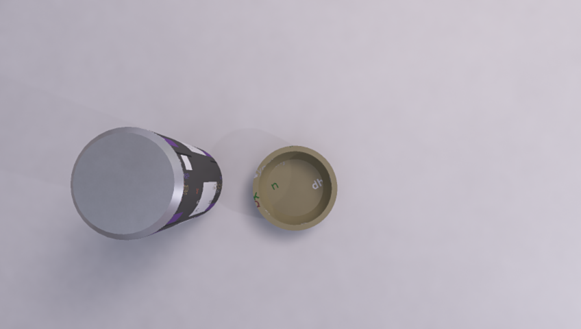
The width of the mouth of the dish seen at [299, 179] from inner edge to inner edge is 6 cm.
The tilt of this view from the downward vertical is 3°.
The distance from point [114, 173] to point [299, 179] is 16 cm.
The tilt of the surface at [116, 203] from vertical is 90°.
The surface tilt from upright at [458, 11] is 90°.
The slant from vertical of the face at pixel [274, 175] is 89°.
